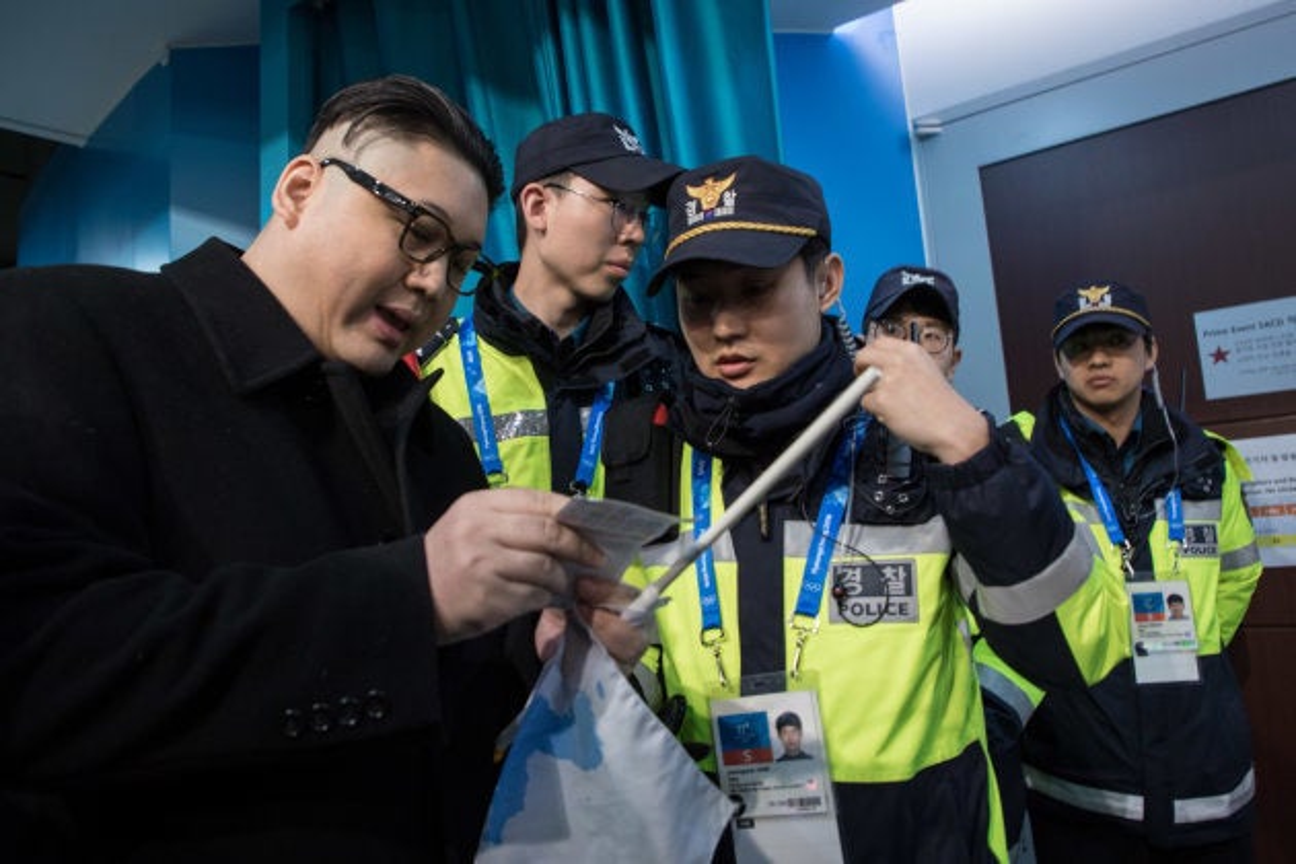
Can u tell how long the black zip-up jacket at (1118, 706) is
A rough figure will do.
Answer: 2 feet
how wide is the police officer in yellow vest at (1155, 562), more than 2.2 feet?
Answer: no
